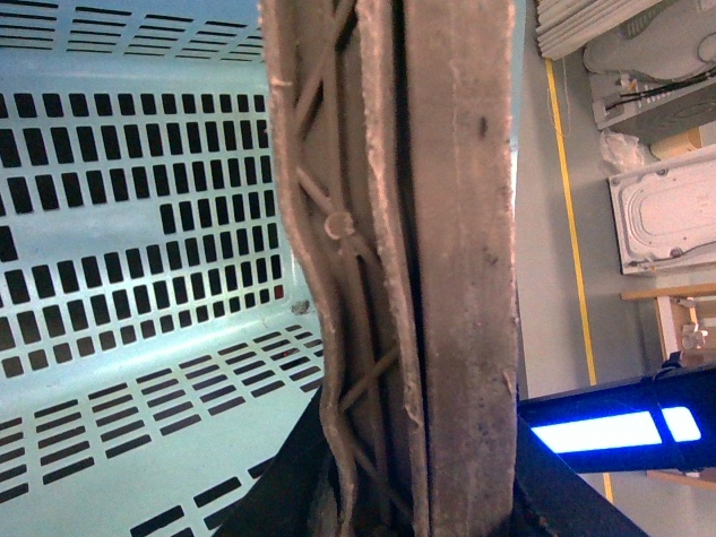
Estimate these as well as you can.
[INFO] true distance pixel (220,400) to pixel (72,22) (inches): 8.5
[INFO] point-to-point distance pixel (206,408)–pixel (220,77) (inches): 8.5
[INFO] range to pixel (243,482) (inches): 9.0
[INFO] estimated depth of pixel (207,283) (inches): 13.5
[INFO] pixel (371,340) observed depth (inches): 2.8
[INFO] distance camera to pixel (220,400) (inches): 11.2
